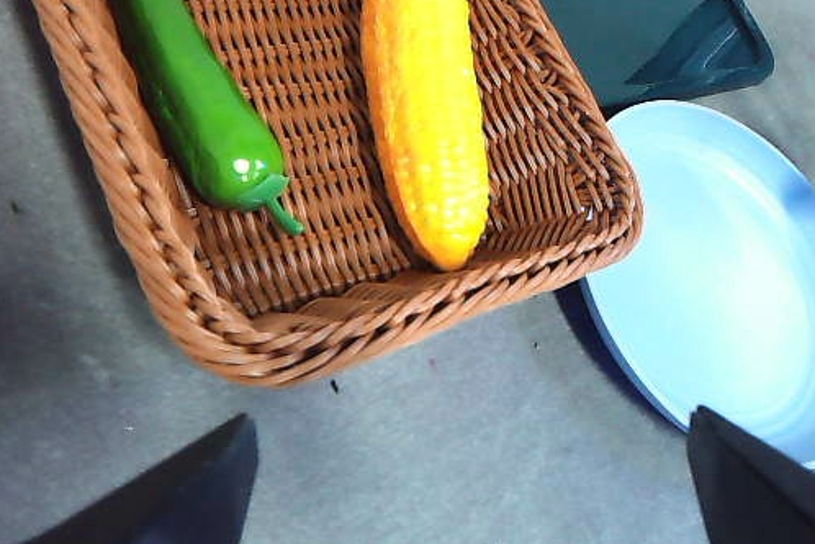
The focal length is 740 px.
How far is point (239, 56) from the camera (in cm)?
30.8
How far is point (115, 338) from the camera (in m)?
0.256
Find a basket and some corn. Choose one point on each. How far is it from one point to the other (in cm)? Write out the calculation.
Basket: at (138, 171), depth ≈ 21.6 cm
Corn: at (426, 104), depth ≈ 28.8 cm
Difference across the image ≈ 8.5 cm
Depth difference = 28.8 - 21.6 = 7.2 cm
Distance = sqrt(difference across the image^2 + depth difference^2) = sqrt(8.5^2 + 7.2^2) = 11.1 cm
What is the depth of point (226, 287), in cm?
26.3
